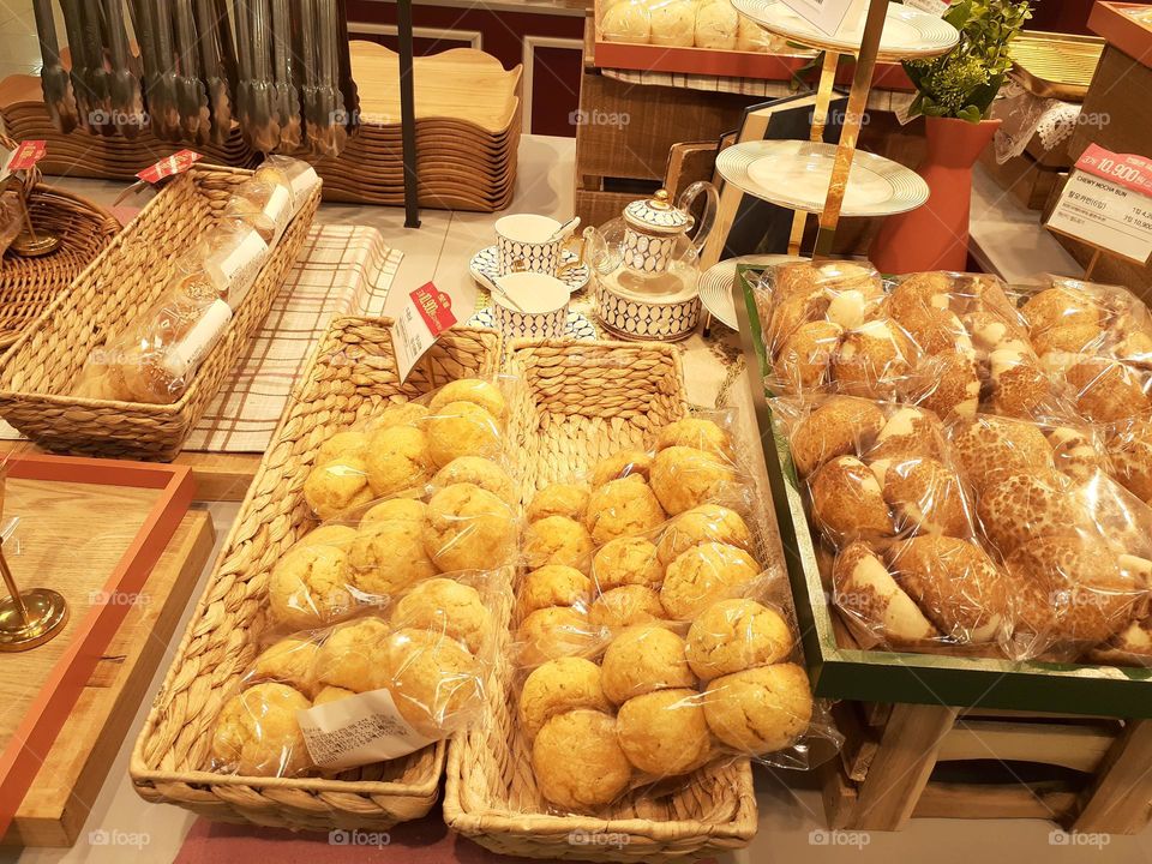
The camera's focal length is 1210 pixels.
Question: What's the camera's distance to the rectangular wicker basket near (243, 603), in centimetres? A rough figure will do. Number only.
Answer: 100

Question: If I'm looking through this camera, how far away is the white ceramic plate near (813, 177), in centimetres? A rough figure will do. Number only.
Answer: 134

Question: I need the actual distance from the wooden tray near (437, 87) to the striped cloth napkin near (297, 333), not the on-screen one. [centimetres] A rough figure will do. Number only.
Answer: 54

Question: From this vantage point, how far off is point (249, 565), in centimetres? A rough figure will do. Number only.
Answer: 101

